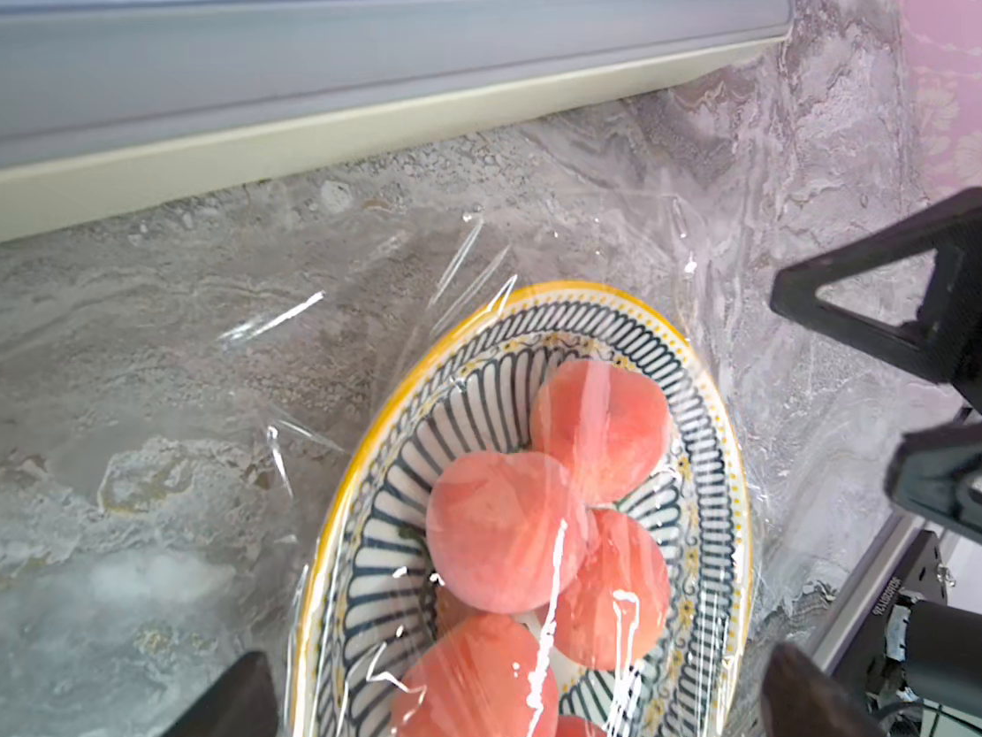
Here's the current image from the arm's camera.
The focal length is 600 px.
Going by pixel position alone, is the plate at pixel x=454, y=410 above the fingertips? yes
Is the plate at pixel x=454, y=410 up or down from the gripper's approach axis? down
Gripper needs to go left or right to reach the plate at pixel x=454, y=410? left
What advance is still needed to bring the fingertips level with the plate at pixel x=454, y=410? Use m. roughly 0.109m
